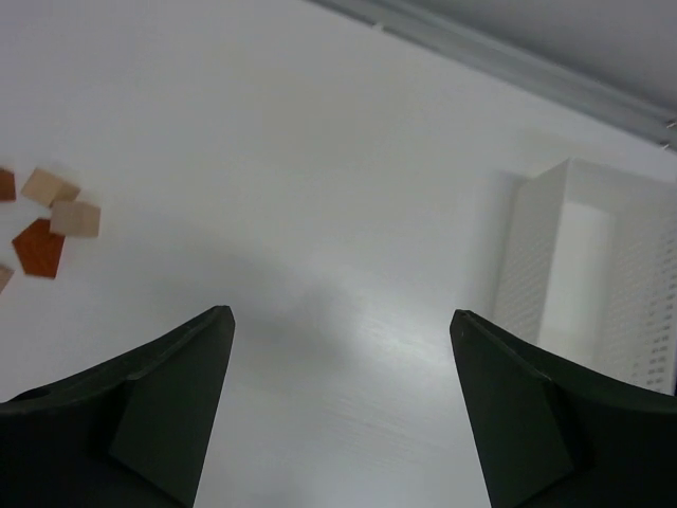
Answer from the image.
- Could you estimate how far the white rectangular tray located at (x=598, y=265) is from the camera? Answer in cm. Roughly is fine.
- 45cm.
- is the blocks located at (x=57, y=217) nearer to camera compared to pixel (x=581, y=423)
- No.
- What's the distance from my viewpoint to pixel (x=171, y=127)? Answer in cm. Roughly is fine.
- 43cm.
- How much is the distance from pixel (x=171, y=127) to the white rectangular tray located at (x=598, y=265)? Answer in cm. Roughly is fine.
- 48cm.
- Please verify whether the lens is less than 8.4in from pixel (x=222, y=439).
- No.
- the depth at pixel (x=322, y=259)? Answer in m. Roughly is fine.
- 0.43m.
